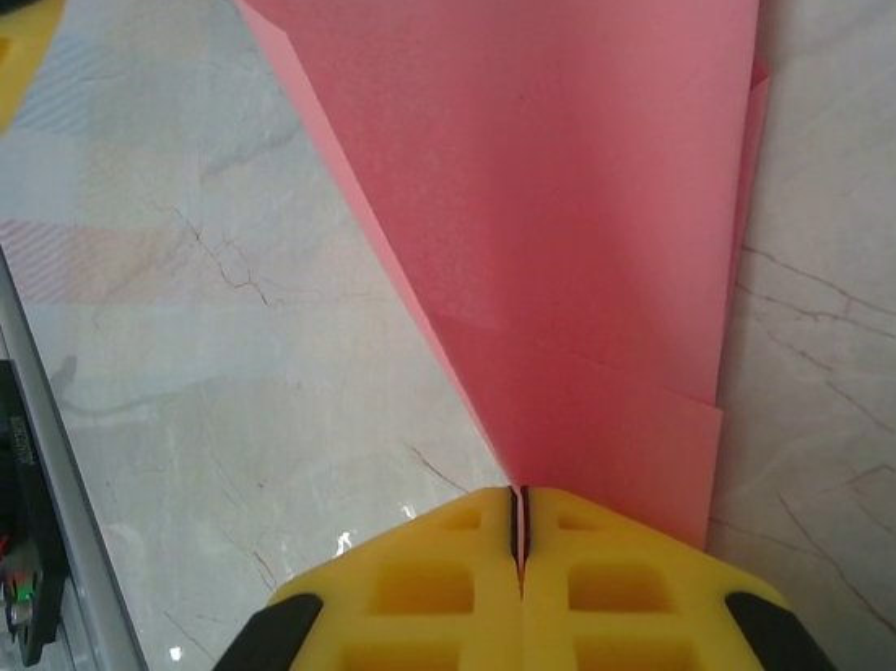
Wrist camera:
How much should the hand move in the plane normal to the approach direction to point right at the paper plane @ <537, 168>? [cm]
right by 0.2 centimeters / up by 4.6 centimeters

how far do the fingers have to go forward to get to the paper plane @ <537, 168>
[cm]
2.4 centimeters

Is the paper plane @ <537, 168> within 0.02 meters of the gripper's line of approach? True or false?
false

